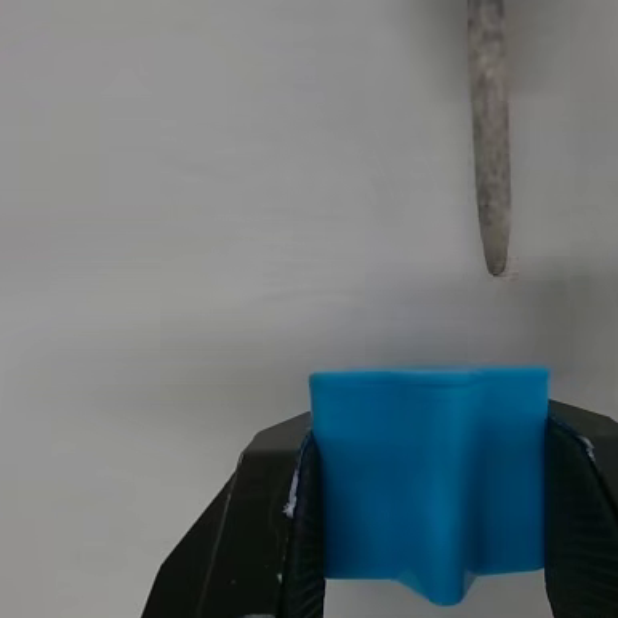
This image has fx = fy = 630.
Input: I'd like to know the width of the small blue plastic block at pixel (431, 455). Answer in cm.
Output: Around 2.9 cm, I'd say.
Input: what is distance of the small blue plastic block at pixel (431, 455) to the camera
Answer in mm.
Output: 80 mm or so.
